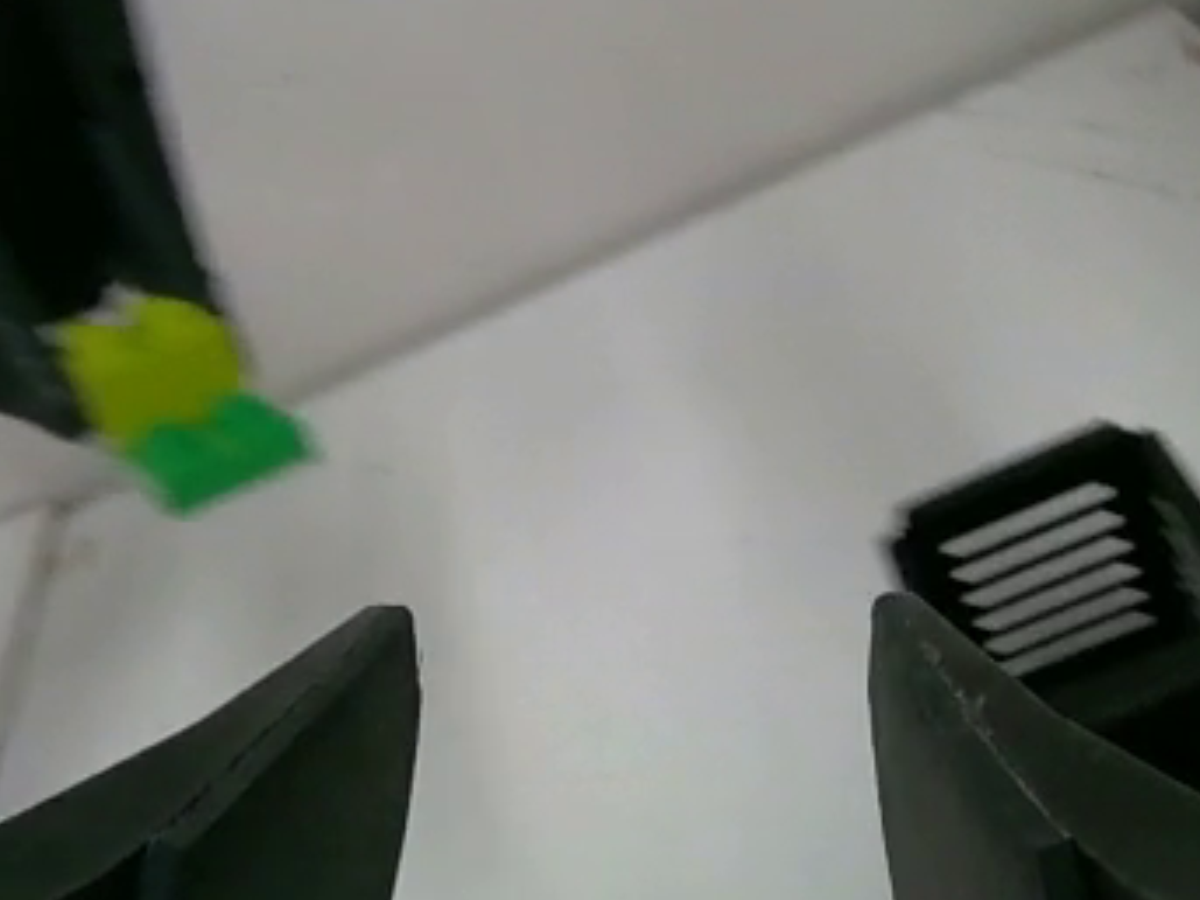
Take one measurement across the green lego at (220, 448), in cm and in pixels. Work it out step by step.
True size ≈ 3.2 cm
Edge pixels: (146, 482), (290, 418)
Apparent size = √((290 − 146)² + (482 − 418)²) = 158 px
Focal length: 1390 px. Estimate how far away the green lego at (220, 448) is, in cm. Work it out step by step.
Depth = focal length × true size ÷ apparent size = 1390 × 3.2 ÷ 158 = 28.2 cm
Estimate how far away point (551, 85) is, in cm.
72.1
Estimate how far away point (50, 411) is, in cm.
31.4
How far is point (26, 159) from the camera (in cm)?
35.3
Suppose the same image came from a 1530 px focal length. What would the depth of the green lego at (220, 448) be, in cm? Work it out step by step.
Depth = focal length × true size ÷ apparent size = 1530 × 3.2 ÷ 158 = 31.0 cm
